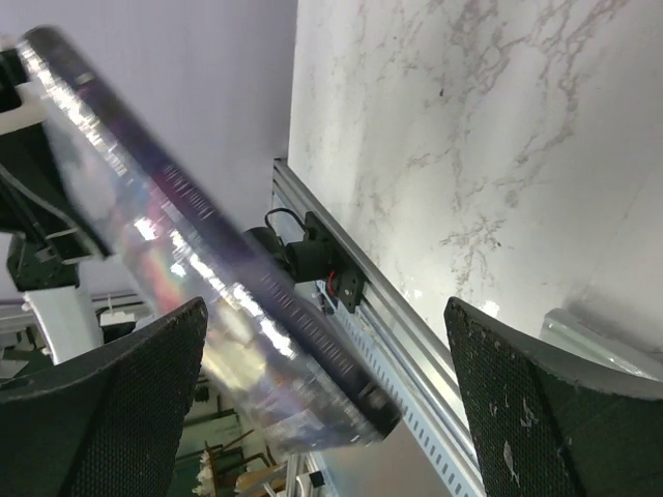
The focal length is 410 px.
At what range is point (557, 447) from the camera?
0.248 feet

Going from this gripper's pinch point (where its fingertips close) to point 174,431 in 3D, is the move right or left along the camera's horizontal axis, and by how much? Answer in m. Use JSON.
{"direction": "left", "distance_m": 0.043}

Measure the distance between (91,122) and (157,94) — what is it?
59.8cm

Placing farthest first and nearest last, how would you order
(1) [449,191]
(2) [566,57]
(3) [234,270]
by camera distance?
(1) [449,191]
(2) [566,57]
(3) [234,270]

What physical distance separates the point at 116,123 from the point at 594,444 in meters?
0.188

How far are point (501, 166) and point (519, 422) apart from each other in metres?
0.260

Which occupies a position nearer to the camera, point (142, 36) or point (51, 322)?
point (51, 322)

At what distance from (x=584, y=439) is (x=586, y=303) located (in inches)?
9.09

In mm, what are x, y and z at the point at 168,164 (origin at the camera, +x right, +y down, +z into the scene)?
(-66, -35, 166)

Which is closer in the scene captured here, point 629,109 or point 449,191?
point 629,109

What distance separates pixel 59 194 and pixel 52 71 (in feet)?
0.443

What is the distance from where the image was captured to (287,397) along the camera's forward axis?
0.182m

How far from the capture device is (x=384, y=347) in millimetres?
506

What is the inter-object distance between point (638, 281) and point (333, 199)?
1.395 ft

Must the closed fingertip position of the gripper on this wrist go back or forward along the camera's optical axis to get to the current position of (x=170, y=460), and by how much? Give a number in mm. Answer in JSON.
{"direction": "back", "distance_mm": 36}

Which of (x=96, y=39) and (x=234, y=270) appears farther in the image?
(x=96, y=39)

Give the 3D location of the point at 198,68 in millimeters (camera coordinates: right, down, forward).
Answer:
(-228, -314, 699)

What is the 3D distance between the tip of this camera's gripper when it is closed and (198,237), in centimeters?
5.9

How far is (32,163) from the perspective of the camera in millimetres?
280

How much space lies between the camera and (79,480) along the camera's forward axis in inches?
2.88

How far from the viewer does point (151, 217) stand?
178 millimetres

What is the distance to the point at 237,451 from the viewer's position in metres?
5.172

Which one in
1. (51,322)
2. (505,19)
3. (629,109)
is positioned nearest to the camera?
(629,109)

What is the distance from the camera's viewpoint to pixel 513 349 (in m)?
0.095

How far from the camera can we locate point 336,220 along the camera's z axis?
607 mm

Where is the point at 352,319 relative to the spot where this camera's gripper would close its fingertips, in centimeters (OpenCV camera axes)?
(3.5, 8.0, 43.4)

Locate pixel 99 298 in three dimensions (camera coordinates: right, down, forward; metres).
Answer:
(-0.482, 0.104, 0.844)
